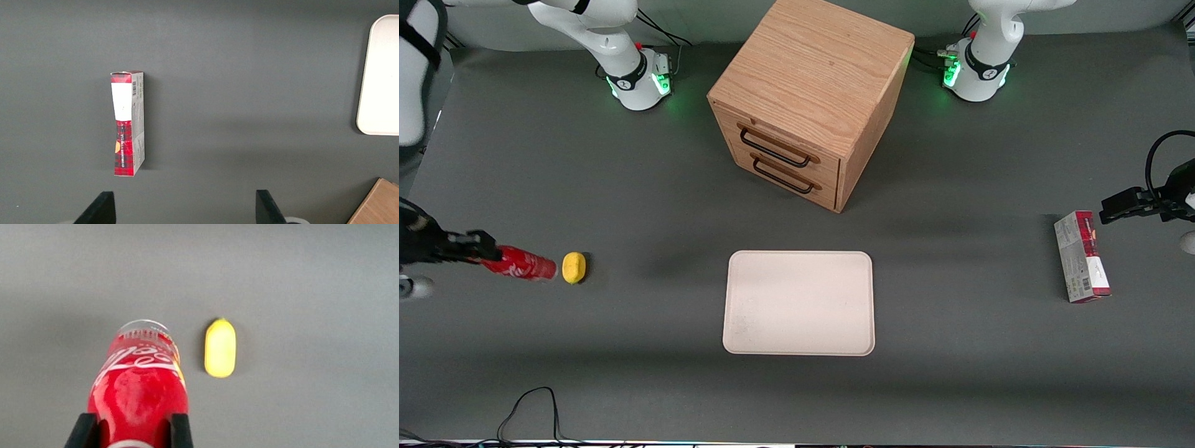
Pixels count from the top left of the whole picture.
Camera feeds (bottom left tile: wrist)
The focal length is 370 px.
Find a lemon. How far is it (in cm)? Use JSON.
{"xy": [219, 348], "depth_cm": 52.7}
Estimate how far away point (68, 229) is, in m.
0.546
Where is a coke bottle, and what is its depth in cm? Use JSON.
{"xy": [136, 395], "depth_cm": 15.1}
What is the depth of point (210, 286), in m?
0.557
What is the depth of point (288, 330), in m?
0.567
